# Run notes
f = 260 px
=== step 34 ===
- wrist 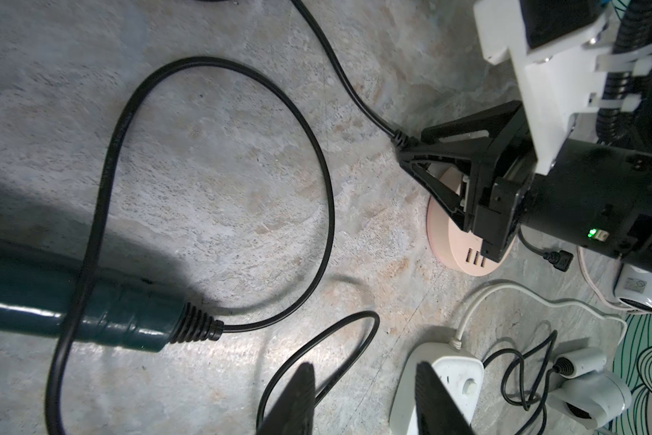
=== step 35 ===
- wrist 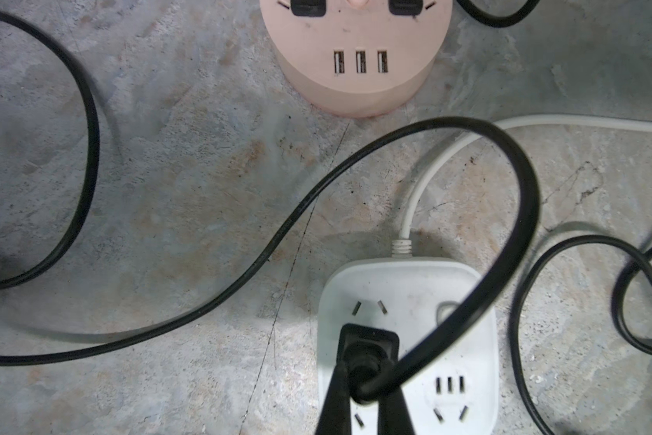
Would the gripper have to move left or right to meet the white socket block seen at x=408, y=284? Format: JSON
{"answer": "right"}
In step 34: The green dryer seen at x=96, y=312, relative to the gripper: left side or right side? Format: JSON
{"answer": "left"}
